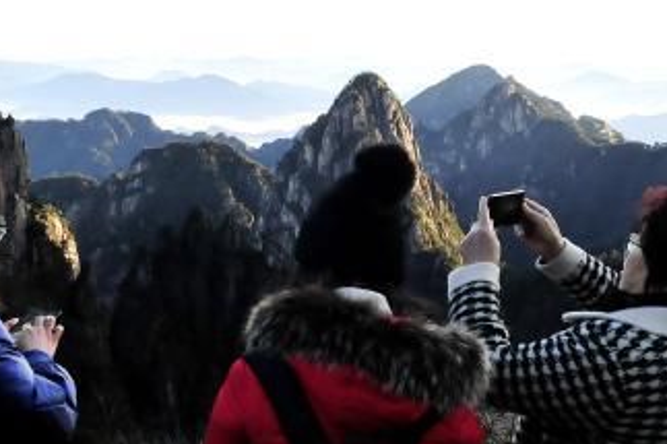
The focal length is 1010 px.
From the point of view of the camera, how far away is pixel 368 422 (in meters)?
2.11

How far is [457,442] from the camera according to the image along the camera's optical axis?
2.21 meters

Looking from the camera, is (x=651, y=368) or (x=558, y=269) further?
(x=558, y=269)

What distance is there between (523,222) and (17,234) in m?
56.5

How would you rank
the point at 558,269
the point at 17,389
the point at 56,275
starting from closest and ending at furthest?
the point at 17,389
the point at 558,269
the point at 56,275

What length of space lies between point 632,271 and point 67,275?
5854cm

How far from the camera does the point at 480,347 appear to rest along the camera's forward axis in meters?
2.21

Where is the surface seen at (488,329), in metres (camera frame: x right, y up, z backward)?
(0.36, -0.25, -2.40)

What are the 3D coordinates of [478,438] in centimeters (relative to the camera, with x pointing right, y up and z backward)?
(31, -48, -227)

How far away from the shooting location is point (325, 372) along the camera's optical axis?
2.11 m

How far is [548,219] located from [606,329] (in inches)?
22.8

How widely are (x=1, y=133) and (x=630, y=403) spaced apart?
2483 inches

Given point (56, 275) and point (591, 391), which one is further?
point (56, 275)

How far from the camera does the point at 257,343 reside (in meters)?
2.15

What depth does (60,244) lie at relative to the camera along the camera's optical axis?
62.6m

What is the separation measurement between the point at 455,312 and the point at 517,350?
18 cm

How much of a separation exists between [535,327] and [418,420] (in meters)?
74.5

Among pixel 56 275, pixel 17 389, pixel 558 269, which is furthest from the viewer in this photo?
pixel 56 275

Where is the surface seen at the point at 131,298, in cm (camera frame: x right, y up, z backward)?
(-1125, -425, -5567)

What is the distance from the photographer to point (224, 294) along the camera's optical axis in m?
57.7

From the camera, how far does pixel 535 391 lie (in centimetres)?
229

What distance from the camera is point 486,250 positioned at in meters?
2.52

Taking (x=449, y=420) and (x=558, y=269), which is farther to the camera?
(x=558, y=269)
